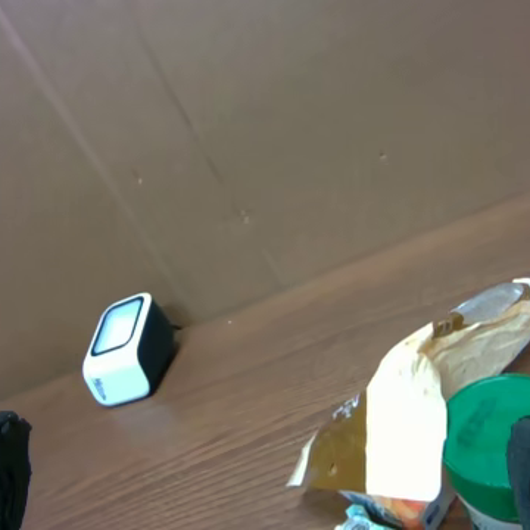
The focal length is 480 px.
Dragging the mouse pointer from the white barcode scanner to the green-lidded jar in this image, which way would it move, left or right?

Right

Towing the green-lidded jar and the white barcode scanner away from the lens together, is the green-lidded jar the trailing one?

Yes

Cutting a strip off one side of this photo to lose the white barcode scanner but keep the green-lidded jar, which side should I cut, left or right?

Left

With fake shallow focus locked on the nearest part of the scene, which of the green-lidded jar or the white barcode scanner would look softer?

The white barcode scanner

